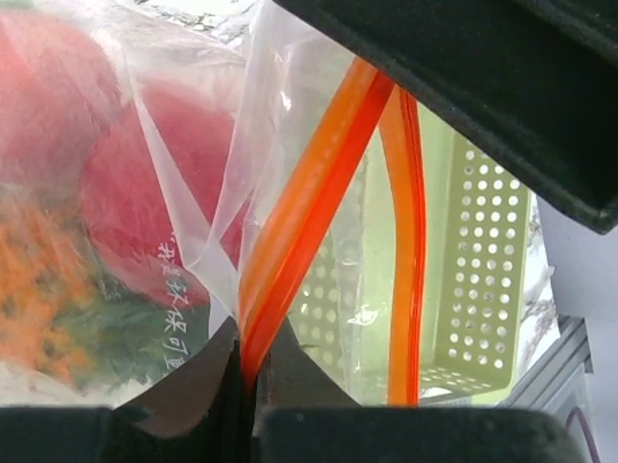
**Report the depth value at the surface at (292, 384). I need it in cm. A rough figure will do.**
9

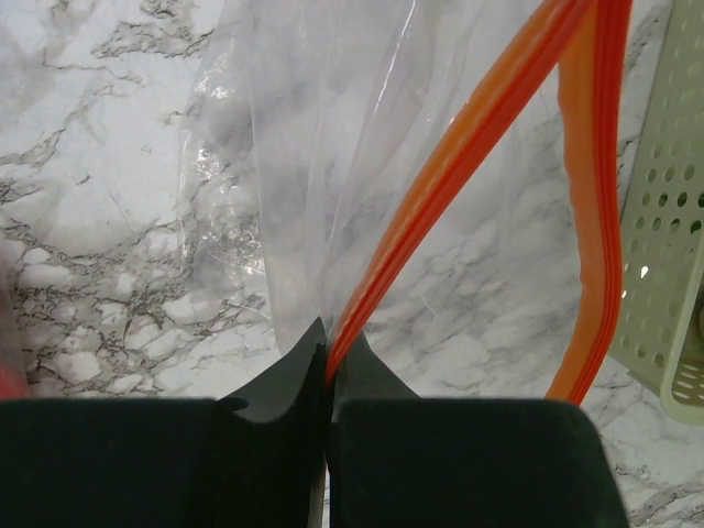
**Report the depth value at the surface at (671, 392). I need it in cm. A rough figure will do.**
23

